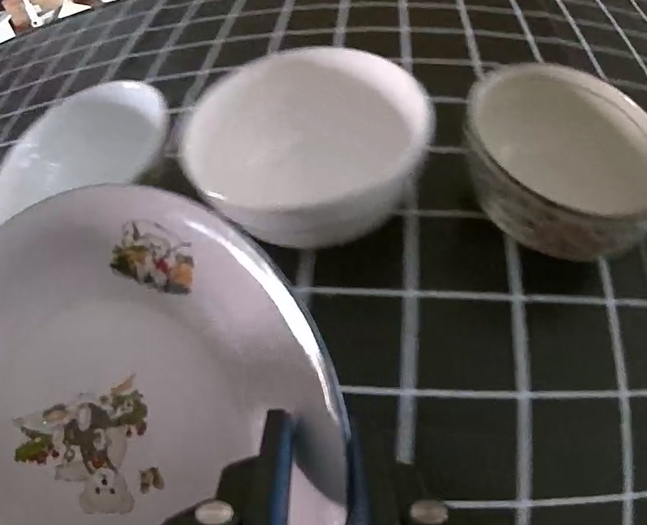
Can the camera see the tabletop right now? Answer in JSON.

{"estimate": true}

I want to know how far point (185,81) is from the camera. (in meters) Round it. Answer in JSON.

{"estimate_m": 0.33}

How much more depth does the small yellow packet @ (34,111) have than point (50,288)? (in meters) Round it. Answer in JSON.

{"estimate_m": null}

